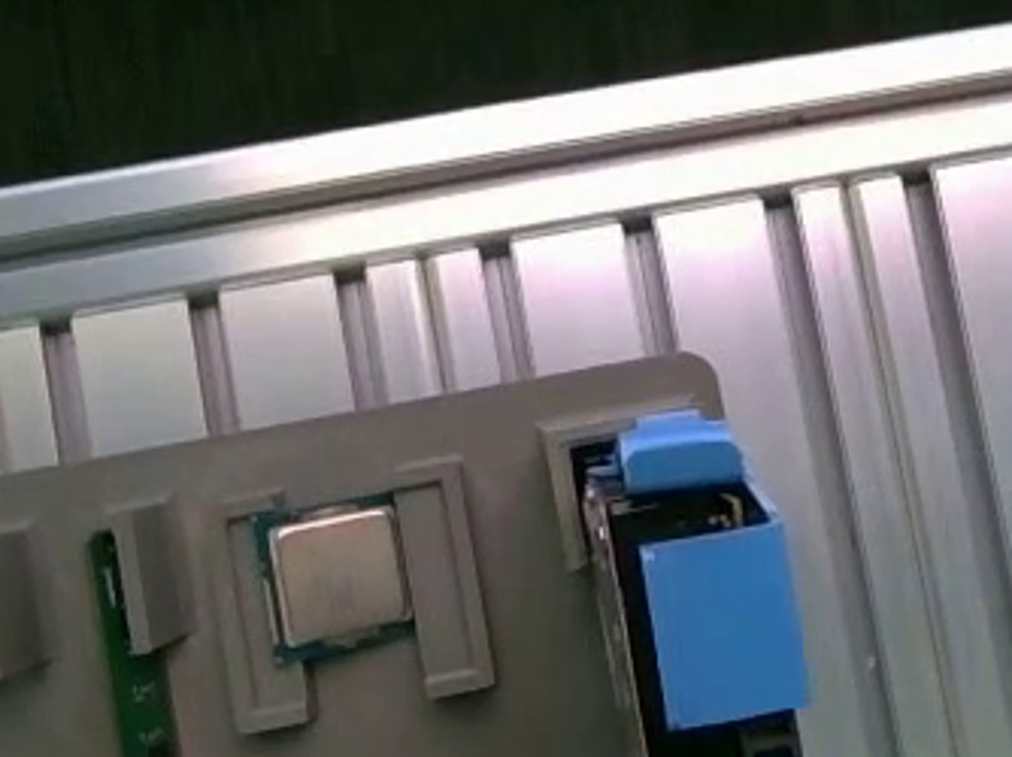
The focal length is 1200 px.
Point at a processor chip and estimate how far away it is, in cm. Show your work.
Location: (337, 585)
Edges: (324, 510), (346, 648)
Size in the image = sqrt((346 - 324)**2 + (648 - 510)**2) = 140 px
Physical size ~ 3.5 cm
Depth = focal length * physical size / size in the image = 1200 * 3.5 / 140 = 30.0 cm
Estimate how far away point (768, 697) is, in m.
0.167
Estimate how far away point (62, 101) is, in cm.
111.0
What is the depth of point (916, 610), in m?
0.328
